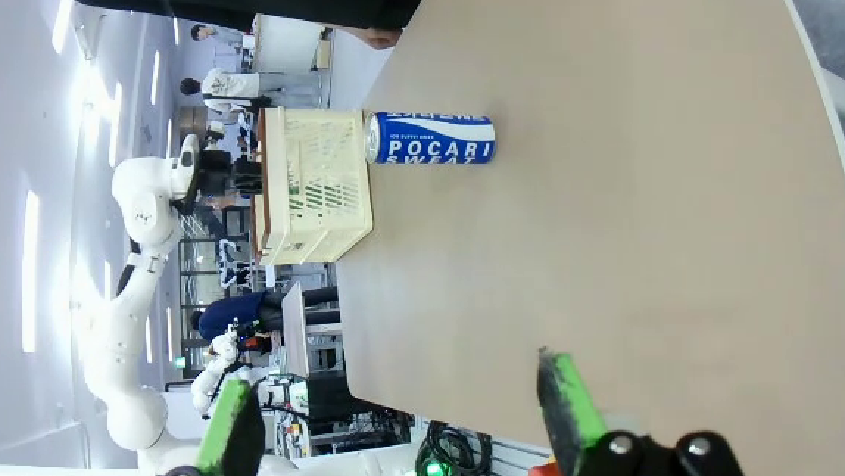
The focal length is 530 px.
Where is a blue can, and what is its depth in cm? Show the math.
Location: (432, 140)
Edges: (431, 115), (431, 164)
Span in the image = 164 - 115 = 49 px
Real span ≈ 4.8 cm
Distance = focal length × real span / span in the image = 530 × 4.8 / 49 = 51.9 cm
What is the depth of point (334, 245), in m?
1.048
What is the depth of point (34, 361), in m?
2.954
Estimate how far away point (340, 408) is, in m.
3.132
